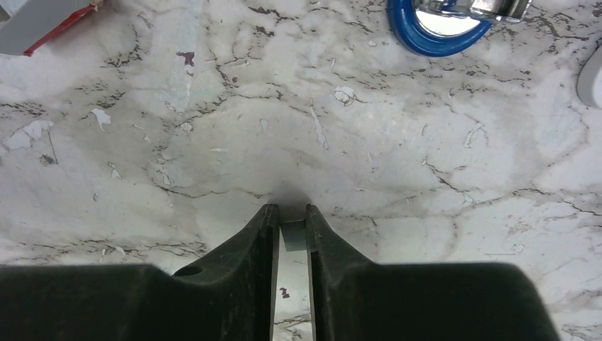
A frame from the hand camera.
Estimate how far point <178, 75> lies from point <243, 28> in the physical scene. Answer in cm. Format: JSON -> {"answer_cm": 3.2}
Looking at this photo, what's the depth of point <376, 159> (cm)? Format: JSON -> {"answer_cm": 13.8}
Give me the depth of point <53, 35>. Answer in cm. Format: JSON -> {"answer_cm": 10.3}
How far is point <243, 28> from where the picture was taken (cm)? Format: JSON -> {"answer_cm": 11.1}
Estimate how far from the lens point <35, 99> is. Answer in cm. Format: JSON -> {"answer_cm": 12.4}
